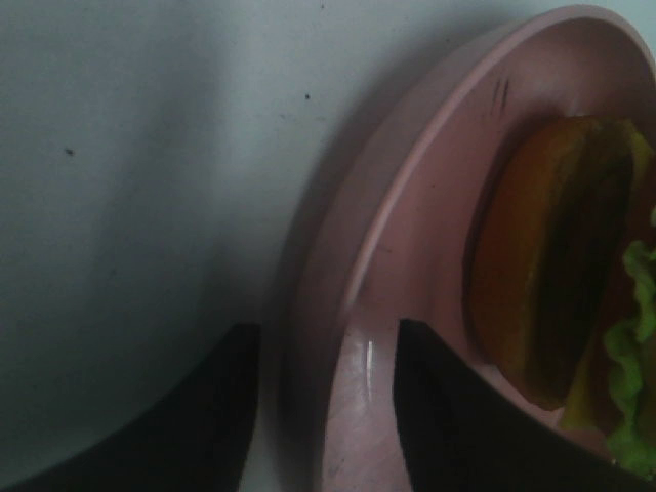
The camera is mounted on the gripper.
Seen from the wrist camera, the burger near (554,297) is offset from the fingertips by 7 centimetres to the right.
To point right at the pink plate near (410,205), the image-frame shift for the gripper is up.
The gripper's remaining advance to be level with the pink plate near (410,205) is 4 centimetres.
Counting only the direction the gripper points, the burger near (554,297) is ahead of the jaw tips by 3 centimetres.
